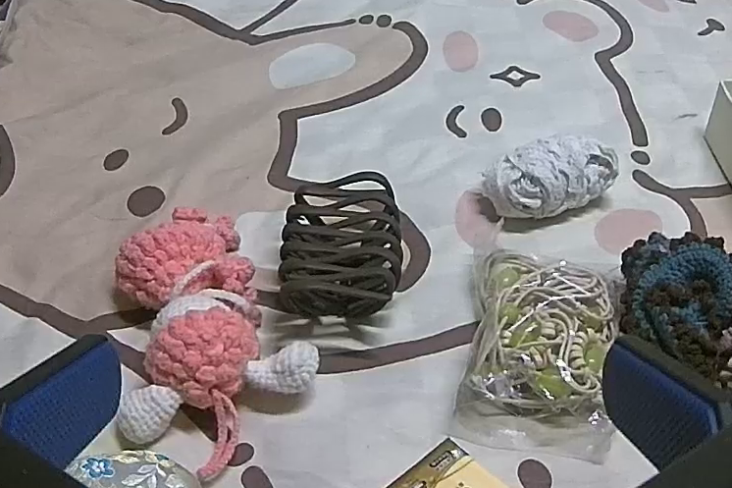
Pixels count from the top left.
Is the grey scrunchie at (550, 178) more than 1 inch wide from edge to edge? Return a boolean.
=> true
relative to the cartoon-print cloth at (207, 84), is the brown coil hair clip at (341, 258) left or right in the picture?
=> right
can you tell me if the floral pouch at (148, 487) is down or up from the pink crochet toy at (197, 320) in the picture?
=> down
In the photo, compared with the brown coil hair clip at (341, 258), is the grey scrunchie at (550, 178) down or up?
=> up
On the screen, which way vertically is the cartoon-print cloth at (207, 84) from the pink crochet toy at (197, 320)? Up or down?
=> up
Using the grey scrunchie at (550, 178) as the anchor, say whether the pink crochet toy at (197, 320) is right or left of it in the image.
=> left
